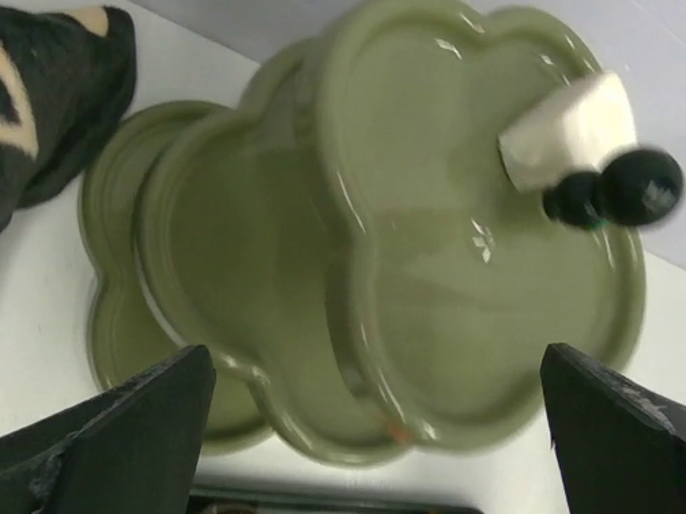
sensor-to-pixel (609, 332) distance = 28.2 centimeters.
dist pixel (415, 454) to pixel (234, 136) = 32.4 centimeters.
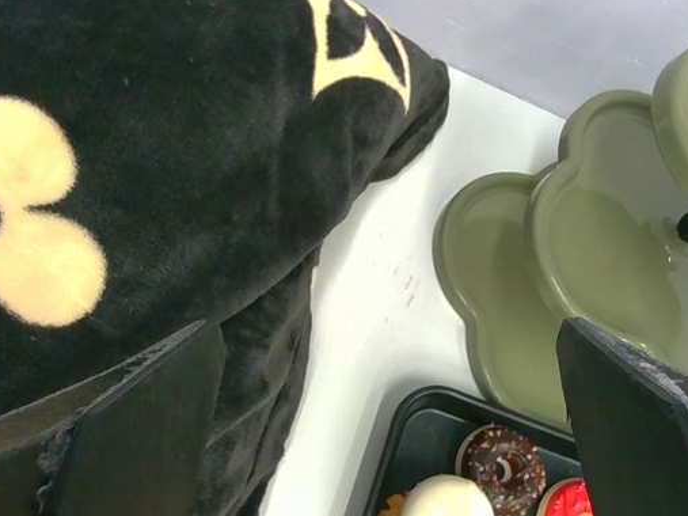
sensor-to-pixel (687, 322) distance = 38.3 centimeters.
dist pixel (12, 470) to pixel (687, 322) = 41.7 centimeters.
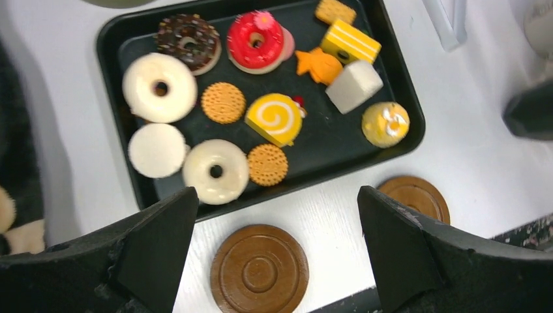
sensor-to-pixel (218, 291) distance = 30.2 centimeters.
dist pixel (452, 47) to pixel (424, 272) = 40.7 centimeters.
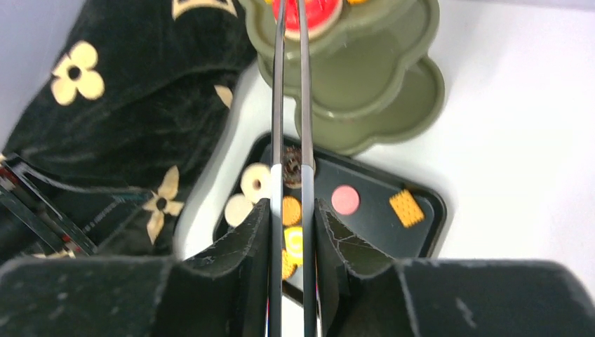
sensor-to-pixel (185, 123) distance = 53.2 centimeters.
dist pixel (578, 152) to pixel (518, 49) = 17.1 centimeters.
